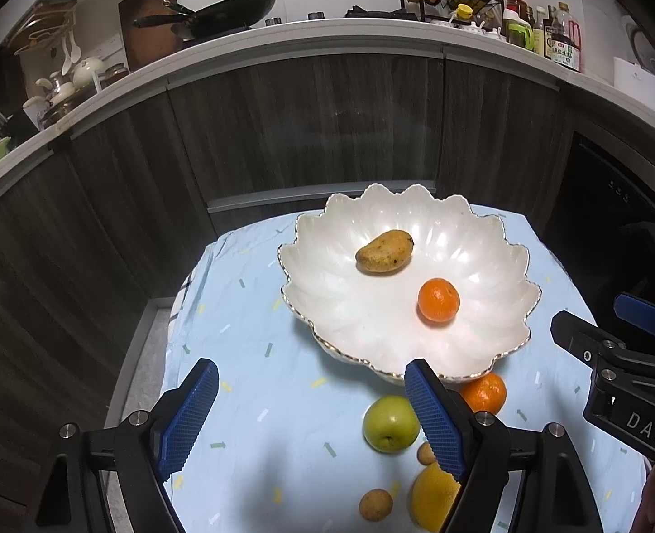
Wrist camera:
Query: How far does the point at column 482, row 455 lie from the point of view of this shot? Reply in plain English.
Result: The camera is 5.2 cm from the point at column 482, row 455.
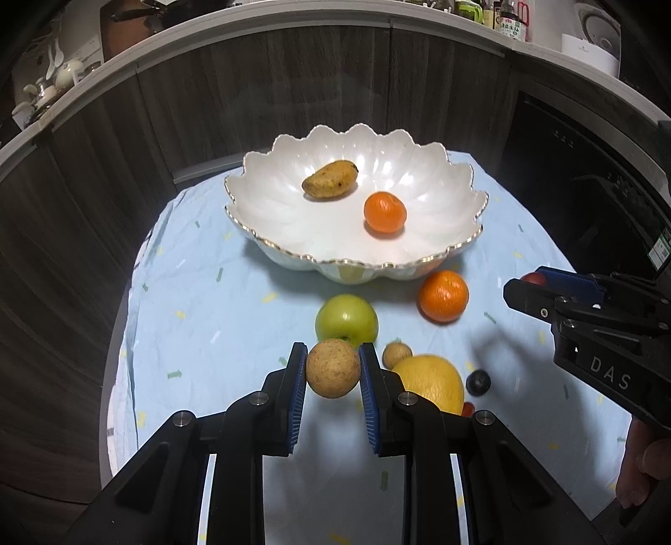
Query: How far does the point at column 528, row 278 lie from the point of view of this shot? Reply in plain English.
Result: The camera is 12.9 cm from the point at column 528, row 278.
